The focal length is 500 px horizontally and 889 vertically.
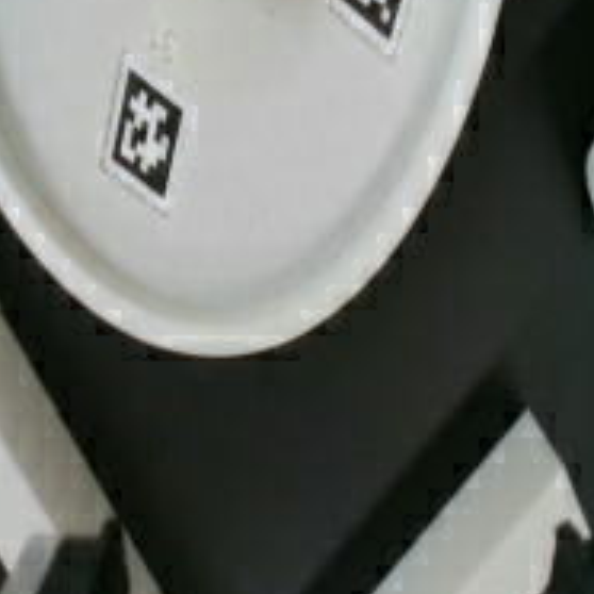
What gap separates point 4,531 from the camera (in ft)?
0.58

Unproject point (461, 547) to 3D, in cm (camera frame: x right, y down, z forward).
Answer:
(6.2, 5.3, 19.0)

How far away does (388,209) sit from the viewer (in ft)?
0.62

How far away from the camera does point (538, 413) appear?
0.680ft

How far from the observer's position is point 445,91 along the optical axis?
18.2 cm

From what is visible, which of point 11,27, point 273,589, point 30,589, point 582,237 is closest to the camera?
point 30,589

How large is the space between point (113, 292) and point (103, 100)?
3.9cm

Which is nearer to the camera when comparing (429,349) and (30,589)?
(30,589)

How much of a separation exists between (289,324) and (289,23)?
6.0 centimetres

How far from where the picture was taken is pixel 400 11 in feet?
0.58

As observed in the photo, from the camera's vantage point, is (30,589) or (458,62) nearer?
(30,589)

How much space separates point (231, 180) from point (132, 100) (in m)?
0.04

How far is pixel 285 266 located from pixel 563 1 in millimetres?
114

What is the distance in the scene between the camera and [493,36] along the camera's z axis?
0.603 ft

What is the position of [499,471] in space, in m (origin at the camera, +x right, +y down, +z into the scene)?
(0.078, 0.038, 0.194)

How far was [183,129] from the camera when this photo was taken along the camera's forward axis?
0.18 m

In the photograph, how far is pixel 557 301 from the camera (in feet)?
0.66

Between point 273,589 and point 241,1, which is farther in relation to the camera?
point 273,589

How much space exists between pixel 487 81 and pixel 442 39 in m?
0.02

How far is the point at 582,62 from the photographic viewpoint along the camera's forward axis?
186mm

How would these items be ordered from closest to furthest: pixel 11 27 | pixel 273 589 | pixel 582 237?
1. pixel 11 27
2. pixel 582 237
3. pixel 273 589

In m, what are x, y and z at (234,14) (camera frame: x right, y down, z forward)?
(-0.022, -0.055, 0.176)

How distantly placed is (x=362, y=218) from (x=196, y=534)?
101 millimetres
